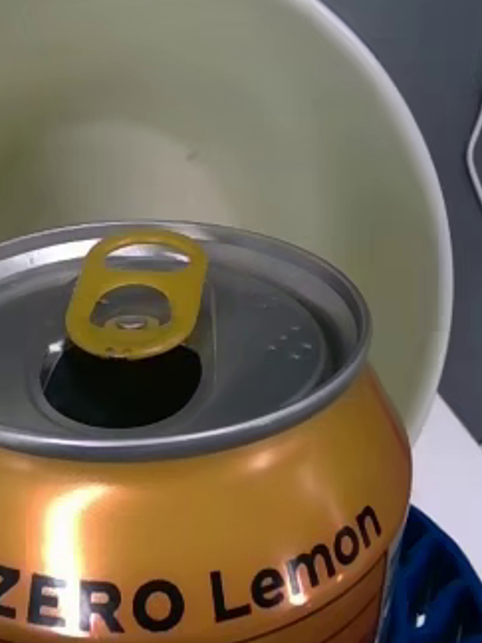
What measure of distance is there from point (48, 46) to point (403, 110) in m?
0.15

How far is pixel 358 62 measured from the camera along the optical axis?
0.22 meters

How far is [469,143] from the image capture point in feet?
4.56

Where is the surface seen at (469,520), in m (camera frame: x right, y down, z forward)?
(0.145, 0.126, 0.535)

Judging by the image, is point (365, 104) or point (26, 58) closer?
point (365, 104)

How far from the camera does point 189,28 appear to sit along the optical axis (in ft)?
0.87

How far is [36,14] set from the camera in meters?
0.25

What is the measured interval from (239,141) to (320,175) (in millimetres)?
78

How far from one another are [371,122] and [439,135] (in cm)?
120.9

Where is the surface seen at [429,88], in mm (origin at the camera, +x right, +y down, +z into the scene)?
(326, -406, 1365)

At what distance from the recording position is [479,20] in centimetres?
137.4

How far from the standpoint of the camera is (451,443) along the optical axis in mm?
532

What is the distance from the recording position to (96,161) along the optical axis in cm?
42.6

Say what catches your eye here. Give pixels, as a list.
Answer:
- can (135,534)

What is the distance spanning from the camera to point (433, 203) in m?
0.23

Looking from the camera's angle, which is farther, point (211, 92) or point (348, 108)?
point (211, 92)

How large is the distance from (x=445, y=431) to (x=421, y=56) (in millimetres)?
998

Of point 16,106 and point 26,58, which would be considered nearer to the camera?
point 26,58
